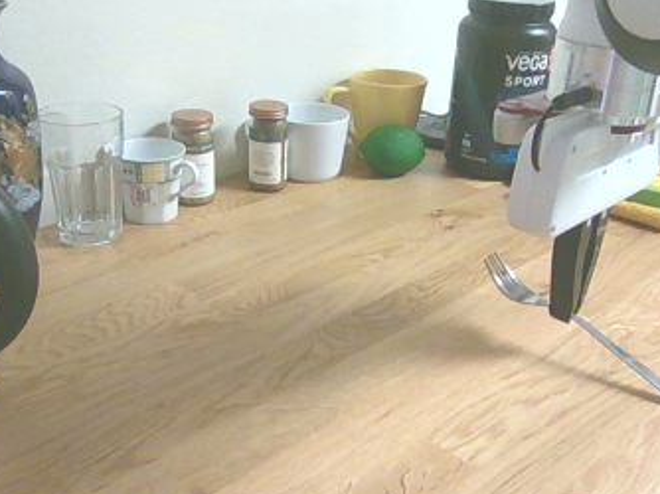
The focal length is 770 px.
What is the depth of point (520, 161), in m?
0.529
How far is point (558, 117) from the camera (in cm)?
51.7
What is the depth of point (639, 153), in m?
0.608
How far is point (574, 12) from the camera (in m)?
0.541
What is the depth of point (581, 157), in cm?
53.6
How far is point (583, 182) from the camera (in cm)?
54.5
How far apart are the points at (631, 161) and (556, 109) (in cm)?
12.6
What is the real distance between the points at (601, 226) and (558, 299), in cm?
7.0
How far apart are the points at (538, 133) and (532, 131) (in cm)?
1.6
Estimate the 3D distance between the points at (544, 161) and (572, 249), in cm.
11.8
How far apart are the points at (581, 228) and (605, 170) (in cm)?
4.9
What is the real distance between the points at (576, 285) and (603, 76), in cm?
17.4
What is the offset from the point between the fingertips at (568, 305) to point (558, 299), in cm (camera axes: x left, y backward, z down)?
1.0, 0.5, -0.5
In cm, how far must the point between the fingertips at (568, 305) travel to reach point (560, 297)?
1.4
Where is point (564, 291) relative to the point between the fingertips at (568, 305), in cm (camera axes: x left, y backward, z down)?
0.7, 1.3, -1.2
